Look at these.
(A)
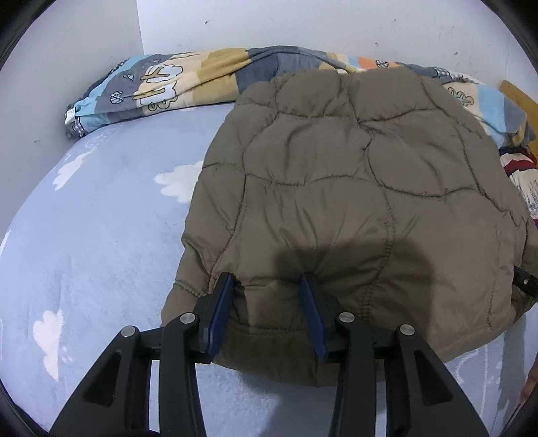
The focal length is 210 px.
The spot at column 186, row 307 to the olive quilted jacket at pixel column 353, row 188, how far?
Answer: ~0.129 m
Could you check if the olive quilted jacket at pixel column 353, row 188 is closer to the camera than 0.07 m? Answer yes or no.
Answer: No
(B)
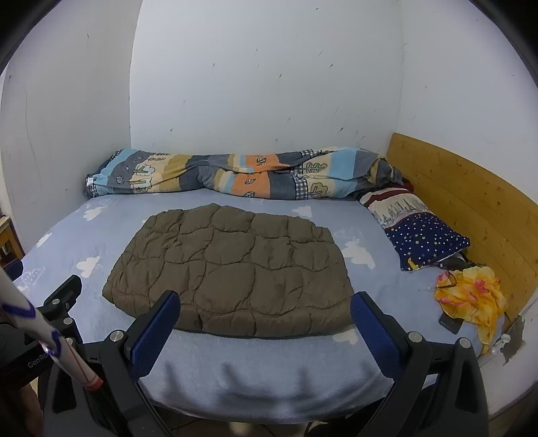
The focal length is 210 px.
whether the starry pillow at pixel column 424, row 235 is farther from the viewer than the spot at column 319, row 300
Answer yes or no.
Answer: Yes
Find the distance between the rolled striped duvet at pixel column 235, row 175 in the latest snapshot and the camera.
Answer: ~0.928 m
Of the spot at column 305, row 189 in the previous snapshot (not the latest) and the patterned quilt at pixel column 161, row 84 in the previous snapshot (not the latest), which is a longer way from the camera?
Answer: The patterned quilt at pixel column 161, row 84 in the previous snapshot (not the latest)
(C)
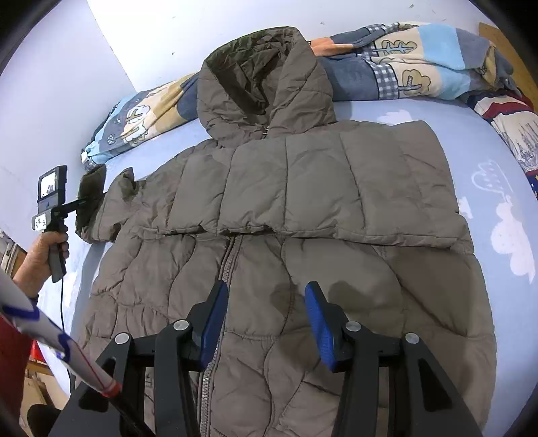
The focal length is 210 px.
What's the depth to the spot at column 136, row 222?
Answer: ~0.258 m
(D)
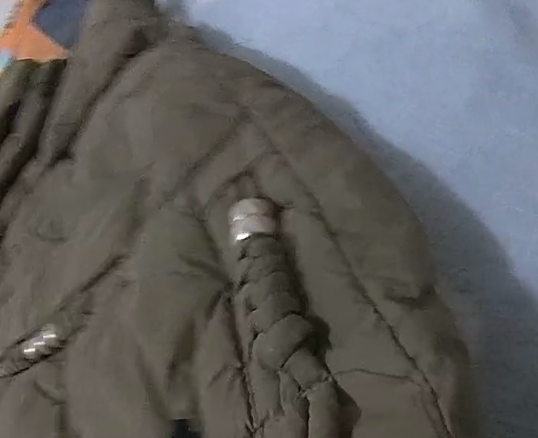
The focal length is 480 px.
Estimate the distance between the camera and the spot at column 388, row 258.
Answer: ~0.102 m
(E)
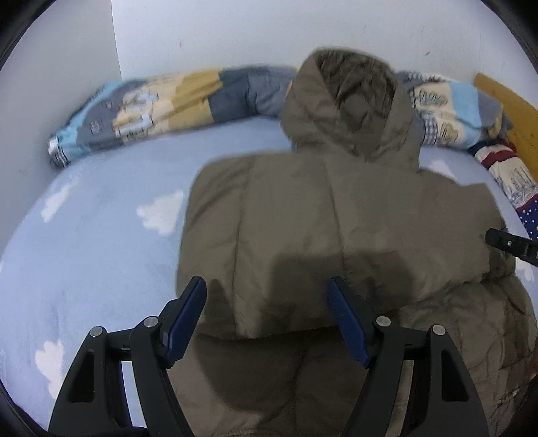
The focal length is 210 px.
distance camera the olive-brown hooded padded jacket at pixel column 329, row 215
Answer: ~0.152 m
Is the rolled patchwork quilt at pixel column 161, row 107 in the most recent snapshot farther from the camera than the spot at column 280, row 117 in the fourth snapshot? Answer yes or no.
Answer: Yes
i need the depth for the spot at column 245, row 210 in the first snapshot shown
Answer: ~0.136 m
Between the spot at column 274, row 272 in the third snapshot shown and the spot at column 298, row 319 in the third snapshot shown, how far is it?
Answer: ~0.046 m
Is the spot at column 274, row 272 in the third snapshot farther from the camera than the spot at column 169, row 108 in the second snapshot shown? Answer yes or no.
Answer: No
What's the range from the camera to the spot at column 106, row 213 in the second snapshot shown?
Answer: ~0.718 m
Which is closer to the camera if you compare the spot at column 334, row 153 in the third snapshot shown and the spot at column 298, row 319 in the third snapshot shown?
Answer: The spot at column 298, row 319 in the third snapshot shown
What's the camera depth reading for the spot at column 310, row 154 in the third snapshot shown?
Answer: ~0.218 m
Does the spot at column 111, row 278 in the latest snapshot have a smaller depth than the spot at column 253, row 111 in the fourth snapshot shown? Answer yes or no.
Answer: No
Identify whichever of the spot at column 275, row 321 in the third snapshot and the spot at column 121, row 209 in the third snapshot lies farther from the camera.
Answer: The spot at column 121, row 209 in the third snapshot
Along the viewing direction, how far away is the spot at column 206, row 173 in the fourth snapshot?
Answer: ~0.155 m
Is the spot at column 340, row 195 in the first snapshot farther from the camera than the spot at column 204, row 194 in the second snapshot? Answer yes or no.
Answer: No
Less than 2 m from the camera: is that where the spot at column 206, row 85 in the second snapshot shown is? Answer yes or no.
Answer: Yes
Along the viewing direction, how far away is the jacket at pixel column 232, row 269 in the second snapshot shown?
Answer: ~0.393 m
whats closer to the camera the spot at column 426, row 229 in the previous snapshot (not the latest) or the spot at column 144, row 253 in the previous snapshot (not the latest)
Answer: The spot at column 426, row 229 in the previous snapshot (not the latest)
